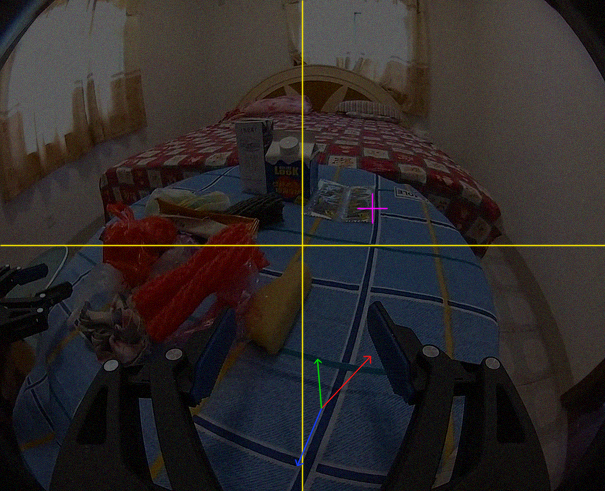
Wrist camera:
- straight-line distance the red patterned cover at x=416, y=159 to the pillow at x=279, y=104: 170.1 centimetres
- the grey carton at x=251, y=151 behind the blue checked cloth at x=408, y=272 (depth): 13.5 centimetres
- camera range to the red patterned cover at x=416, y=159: 61.8 centimetres
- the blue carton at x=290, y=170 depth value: 34.3 centimetres
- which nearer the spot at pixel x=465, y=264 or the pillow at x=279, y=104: the spot at pixel x=465, y=264
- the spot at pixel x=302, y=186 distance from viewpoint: 35.4 centimetres
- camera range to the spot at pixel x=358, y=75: 186.5 centimetres
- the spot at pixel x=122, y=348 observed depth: 12.9 centimetres
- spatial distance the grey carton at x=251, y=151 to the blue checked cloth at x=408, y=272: 29.9 centimetres
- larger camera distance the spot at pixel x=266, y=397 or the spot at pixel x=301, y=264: the spot at pixel x=301, y=264
